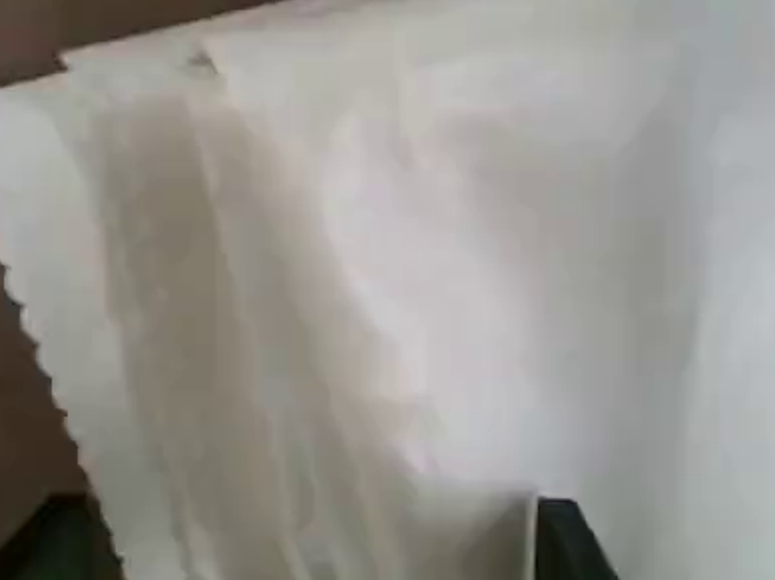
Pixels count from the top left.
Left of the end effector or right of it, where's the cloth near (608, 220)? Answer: Right
